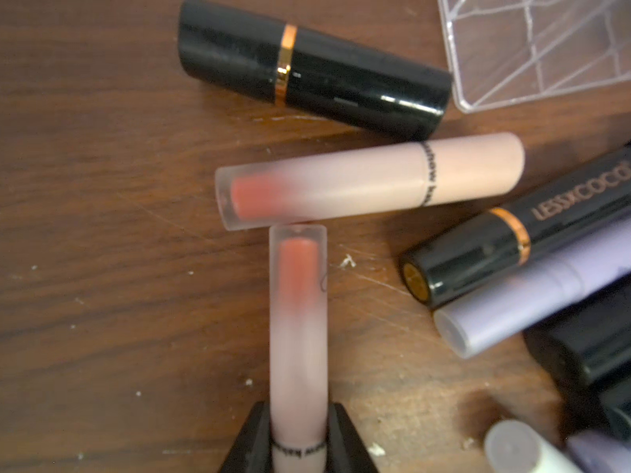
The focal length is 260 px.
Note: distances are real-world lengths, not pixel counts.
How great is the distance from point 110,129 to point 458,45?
12.6 centimetres

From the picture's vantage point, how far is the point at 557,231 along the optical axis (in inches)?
3.57

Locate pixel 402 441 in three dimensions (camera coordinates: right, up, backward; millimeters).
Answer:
(32, -72, -97)

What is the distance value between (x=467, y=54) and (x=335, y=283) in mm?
91

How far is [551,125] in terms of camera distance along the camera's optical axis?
11.0 centimetres

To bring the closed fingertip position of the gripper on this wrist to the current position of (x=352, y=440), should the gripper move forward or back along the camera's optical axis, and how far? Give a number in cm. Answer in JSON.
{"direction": "back", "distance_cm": 2.1}

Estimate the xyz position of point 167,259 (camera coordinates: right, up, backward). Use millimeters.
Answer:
(-52, -8, -88)

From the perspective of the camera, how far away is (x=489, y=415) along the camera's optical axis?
4.05 inches

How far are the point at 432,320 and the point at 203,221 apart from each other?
9.0 centimetres

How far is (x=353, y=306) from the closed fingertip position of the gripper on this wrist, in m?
0.04

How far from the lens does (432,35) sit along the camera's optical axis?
106 mm

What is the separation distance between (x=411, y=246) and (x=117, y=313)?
10.3 cm

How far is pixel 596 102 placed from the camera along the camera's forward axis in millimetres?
112

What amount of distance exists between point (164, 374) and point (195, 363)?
1.1 centimetres

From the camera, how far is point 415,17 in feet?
0.34

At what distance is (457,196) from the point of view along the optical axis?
3.63 inches

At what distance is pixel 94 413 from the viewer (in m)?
0.08

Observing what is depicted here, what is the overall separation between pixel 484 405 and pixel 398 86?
112 millimetres

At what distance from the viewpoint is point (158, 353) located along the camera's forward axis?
8.6 cm

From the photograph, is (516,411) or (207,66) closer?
(207,66)

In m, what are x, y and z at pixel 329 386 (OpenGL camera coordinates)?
(0.005, -0.051, -0.094)

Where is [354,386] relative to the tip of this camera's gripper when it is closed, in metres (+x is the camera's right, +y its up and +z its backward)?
(0.021, 0.006, -0.004)

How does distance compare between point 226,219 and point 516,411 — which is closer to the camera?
point 226,219

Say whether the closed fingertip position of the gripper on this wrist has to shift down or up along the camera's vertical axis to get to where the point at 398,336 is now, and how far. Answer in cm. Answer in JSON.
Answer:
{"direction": "up", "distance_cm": 2.3}
